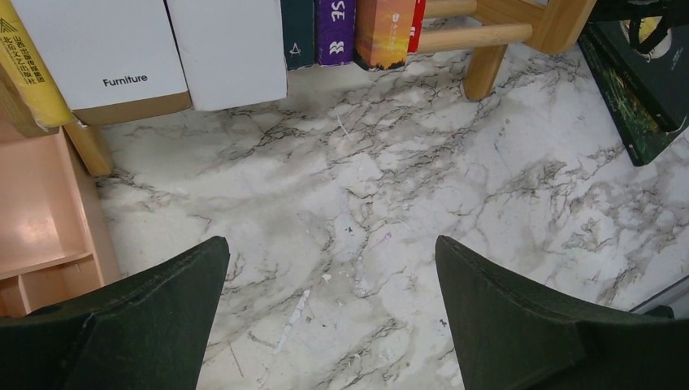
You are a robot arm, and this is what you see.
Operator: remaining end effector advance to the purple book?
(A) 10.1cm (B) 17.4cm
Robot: (A) 10.1cm
